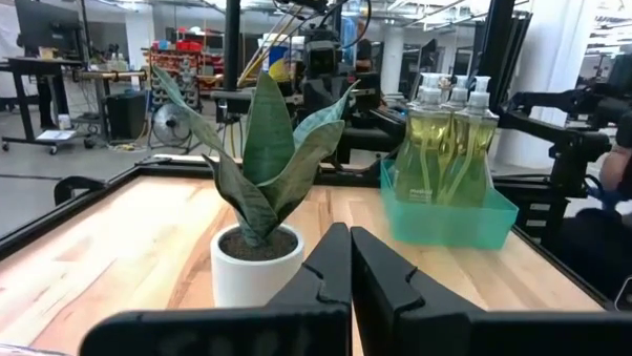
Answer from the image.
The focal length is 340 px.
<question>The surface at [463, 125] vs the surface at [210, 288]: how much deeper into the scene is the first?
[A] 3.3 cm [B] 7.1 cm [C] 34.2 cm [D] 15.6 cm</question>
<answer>D</answer>
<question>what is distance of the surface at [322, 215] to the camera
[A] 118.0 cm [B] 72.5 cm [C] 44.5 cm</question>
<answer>C</answer>
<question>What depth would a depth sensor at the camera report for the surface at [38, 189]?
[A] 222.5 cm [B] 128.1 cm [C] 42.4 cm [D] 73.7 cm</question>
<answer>A</answer>
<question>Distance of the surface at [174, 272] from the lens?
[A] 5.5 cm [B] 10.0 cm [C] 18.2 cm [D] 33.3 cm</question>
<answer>D</answer>
